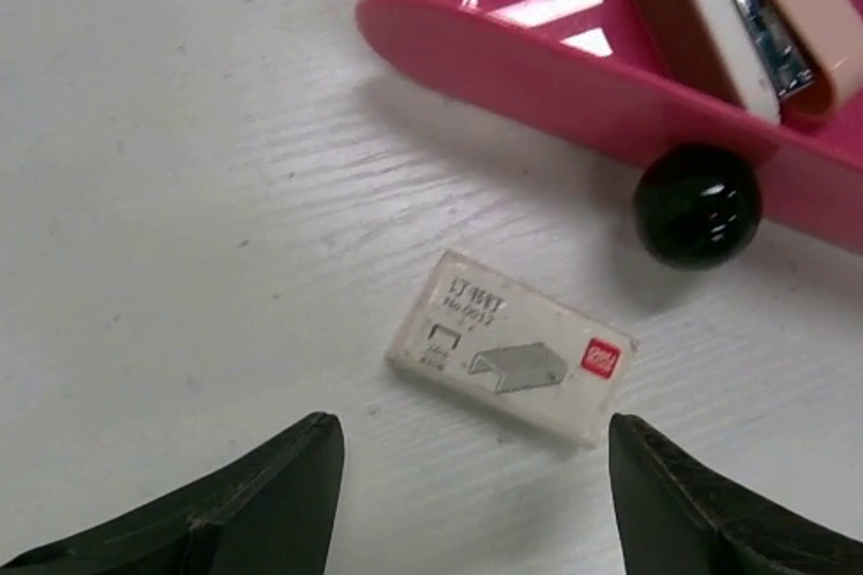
Q: The small white staple box at 482,334: which way does the black round knob have to move to get there, right or left?
A: left
Q: In the image, does the small white staple box at 482,334 appear up or down from the black round knob?
A: down
Q: Would the fingertips overshoot the level of the small white staple box at 482,334 were the gripper moved 5 cm forward along its axis? Write 1 for yes and 0 for no.
A: 1
